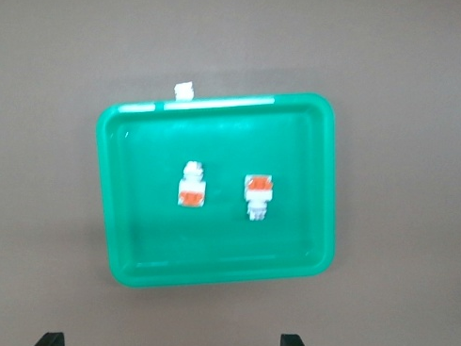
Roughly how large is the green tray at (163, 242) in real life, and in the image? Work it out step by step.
True size ≈ 32.9 cm
Opposite edges: (103, 196), (334, 183)
Size in pixels = sqrt((334 - 103)^2 + (196 - 183)^2) = 231 px
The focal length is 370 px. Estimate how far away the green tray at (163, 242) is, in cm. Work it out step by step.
Depth = focal length * true size / size in pixels = 370 * 32.9 / 231 = 52.7 cm
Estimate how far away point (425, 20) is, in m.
0.514
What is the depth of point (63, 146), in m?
0.532
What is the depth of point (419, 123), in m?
0.536
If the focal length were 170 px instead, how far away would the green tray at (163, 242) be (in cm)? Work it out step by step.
Depth = focal length * true size / size in pixels = 170 * 32.9 / 231 = 24.2 cm
